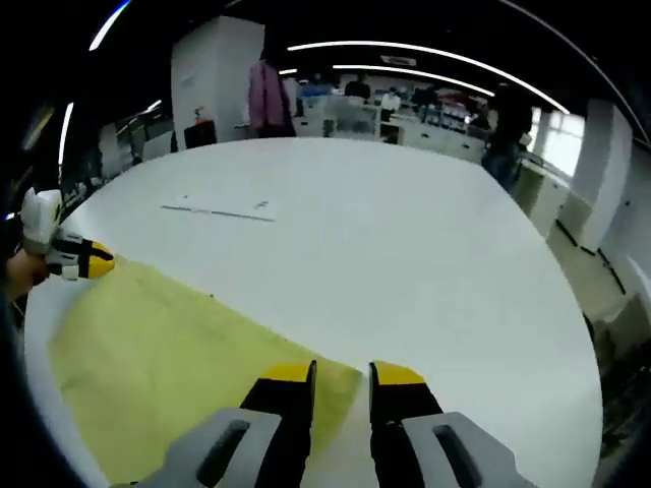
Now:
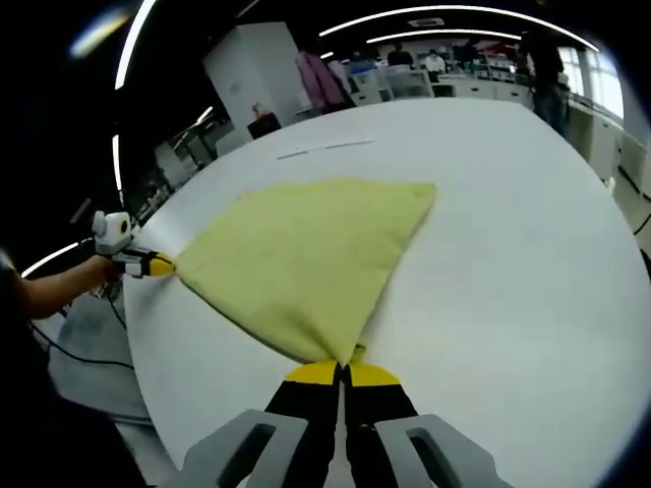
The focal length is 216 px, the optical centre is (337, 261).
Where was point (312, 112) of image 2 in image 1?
[249, 131]
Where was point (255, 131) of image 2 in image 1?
[189, 139]
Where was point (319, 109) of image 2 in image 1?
[255, 129]
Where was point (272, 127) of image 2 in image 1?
[206, 139]
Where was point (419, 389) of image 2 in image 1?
out of view
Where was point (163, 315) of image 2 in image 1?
out of view
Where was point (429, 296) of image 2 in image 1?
out of view
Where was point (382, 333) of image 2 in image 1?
out of view
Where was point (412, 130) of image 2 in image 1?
[337, 205]
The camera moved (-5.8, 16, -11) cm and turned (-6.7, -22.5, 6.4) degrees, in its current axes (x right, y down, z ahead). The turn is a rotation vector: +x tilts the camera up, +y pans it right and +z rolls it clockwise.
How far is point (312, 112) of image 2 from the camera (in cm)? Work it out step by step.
Match in image 1: (249, 131)
Lens distortion: too large to triangulate
Depth by eye ≈ 228.1 cm
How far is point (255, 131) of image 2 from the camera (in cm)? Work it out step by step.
Match in image 1: (189, 139)
Lens distortion: too large to triangulate
Depth by eye ≈ 235.3 cm
